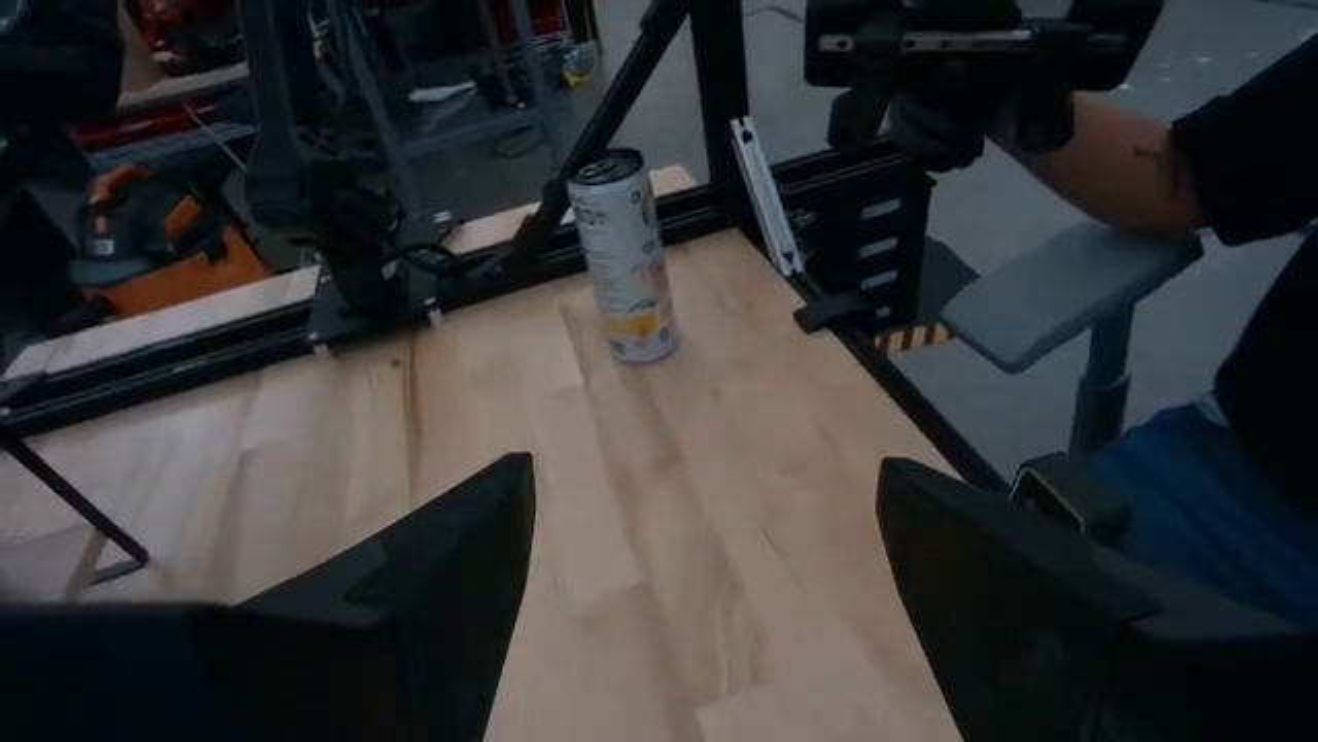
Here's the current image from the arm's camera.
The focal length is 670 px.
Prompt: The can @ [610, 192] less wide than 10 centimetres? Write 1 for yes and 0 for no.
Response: 1

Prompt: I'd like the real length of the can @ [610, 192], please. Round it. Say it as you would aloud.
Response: sixteen centimetres

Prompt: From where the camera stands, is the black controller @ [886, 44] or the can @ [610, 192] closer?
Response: the black controller

